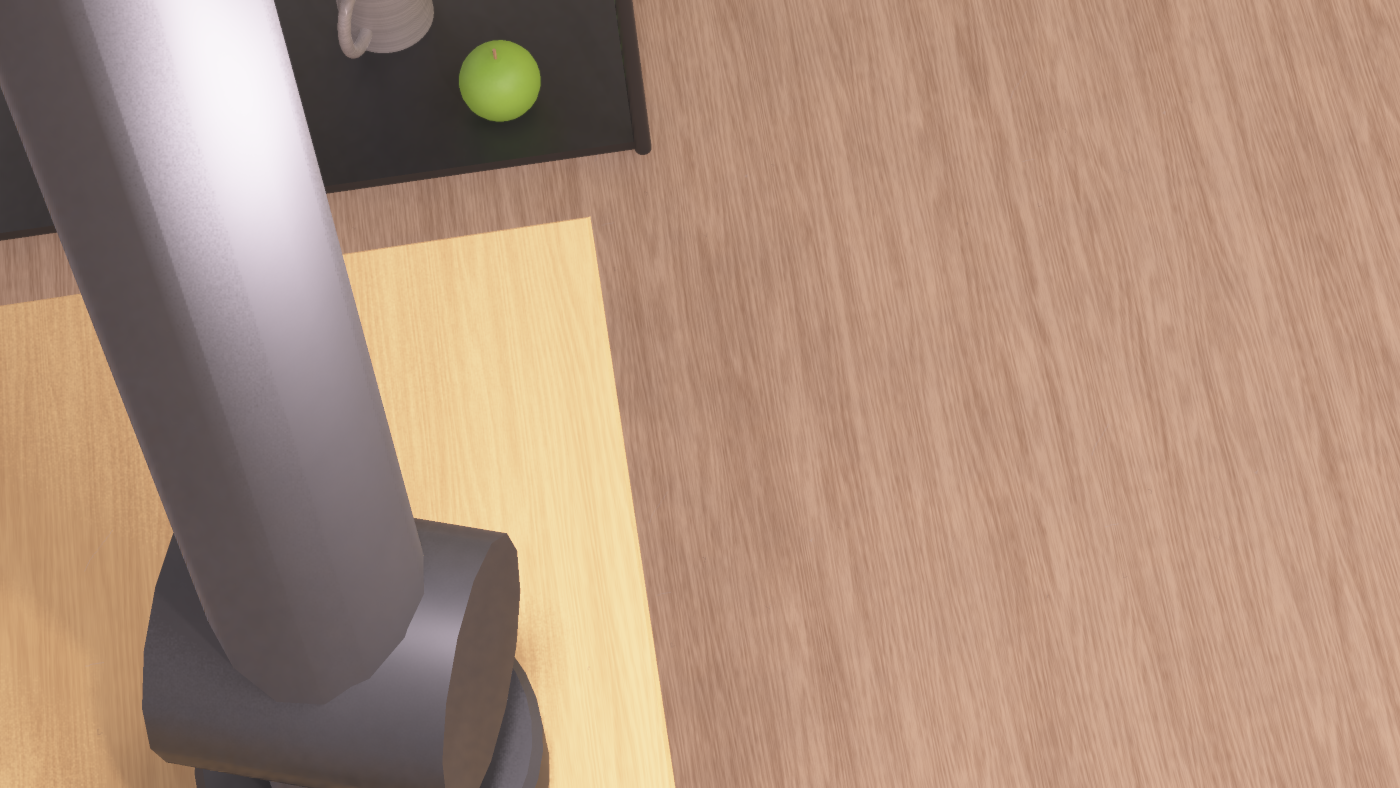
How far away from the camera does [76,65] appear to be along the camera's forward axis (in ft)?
3.31

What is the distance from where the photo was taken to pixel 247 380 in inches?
45.41

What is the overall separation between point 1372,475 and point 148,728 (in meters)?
1.34

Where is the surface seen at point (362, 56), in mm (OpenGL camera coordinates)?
(-257, 257, -2765)

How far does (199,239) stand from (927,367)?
60.85 inches

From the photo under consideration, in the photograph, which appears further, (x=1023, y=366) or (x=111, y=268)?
(x=1023, y=366)

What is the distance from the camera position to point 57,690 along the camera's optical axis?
1.53m

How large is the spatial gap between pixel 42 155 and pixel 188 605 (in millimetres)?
324

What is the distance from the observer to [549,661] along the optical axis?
4.988 ft

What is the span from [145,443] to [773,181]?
4.948 feet

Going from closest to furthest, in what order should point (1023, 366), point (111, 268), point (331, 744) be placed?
point (111, 268)
point (331, 744)
point (1023, 366)

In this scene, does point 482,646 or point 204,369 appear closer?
point 204,369

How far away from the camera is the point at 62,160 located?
105.6cm

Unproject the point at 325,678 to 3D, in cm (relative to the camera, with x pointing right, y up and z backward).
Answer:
(-13.7, -10.4, -132.7)

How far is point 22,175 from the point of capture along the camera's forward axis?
2.73 m

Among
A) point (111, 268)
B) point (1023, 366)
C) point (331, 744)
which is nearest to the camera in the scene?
point (111, 268)

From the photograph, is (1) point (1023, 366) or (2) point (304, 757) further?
(1) point (1023, 366)

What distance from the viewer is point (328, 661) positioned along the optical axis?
131.7cm

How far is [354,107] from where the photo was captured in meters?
2.74

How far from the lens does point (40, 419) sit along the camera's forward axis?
1600 mm

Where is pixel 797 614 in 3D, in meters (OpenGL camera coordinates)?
(0.067, -0.152, -2.500)

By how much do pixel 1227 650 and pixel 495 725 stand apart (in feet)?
3.71

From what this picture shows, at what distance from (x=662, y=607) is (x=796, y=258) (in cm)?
30.2
